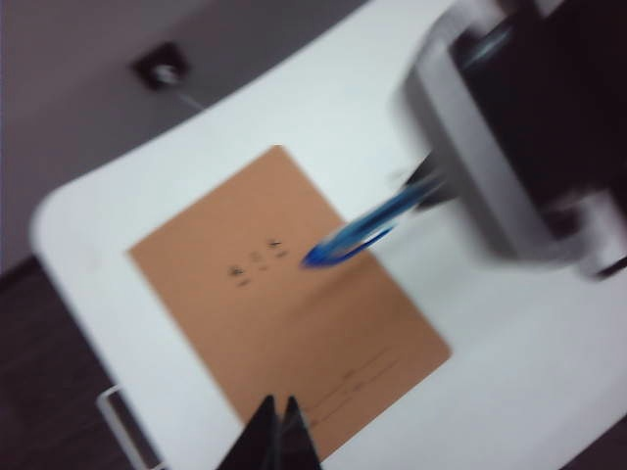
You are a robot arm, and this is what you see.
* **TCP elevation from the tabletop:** 0.299 m
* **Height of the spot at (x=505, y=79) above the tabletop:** 0.293 m
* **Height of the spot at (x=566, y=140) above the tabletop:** 0.284 m
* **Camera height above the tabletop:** 0.400 m
